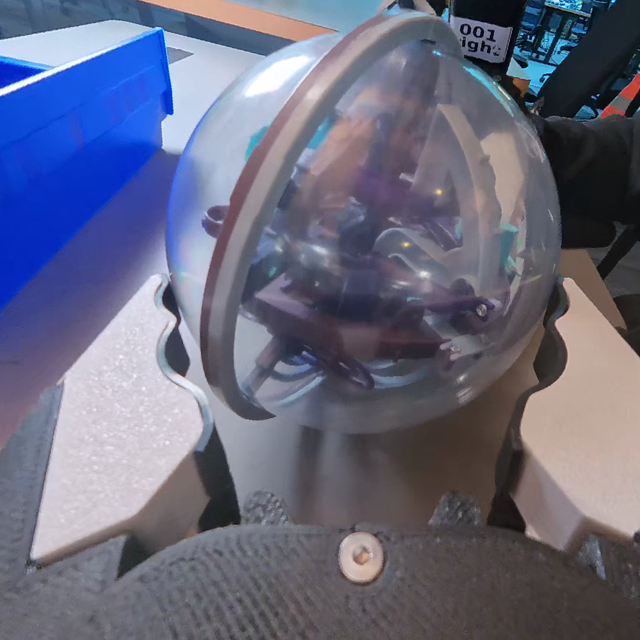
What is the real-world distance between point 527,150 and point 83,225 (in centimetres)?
29.1

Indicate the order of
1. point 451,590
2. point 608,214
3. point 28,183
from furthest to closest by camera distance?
point 608,214, point 28,183, point 451,590

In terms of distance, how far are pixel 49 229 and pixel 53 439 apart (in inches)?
8.80

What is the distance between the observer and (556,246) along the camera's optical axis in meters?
0.113

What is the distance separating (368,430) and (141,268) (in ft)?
0.674

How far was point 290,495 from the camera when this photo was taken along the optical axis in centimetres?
17.8

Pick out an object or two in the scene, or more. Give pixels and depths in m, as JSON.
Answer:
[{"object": "maze ball", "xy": [364, 227], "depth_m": 0.101}, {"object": "bin", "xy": [20, 159], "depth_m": 0.213}]

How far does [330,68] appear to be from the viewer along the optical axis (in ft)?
0.283

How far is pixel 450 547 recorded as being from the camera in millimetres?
51

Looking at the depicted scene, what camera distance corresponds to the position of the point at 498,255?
0.105m

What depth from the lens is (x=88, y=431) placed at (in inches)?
3.08

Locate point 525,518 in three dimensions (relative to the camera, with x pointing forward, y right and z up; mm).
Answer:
(69, 39, -37)

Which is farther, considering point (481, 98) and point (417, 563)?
point (481, 98)

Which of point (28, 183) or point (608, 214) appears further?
point (608, 214)

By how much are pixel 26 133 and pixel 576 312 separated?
0.874 feet

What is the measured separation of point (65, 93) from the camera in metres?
0.230

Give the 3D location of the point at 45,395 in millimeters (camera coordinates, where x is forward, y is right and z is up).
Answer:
(87, -55, -15)

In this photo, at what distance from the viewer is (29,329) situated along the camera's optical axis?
0.227 m
